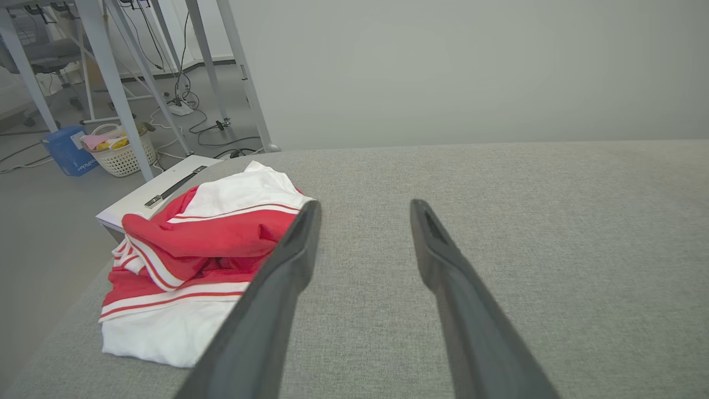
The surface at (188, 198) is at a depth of thirty-three centimetres.
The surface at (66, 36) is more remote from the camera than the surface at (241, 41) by one hundred fifteen centimetres.
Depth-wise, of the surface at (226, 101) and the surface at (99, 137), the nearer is the surface at (99, 137).
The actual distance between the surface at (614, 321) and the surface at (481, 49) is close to fifty-one centimetres.
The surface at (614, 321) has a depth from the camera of twenty centimetres.
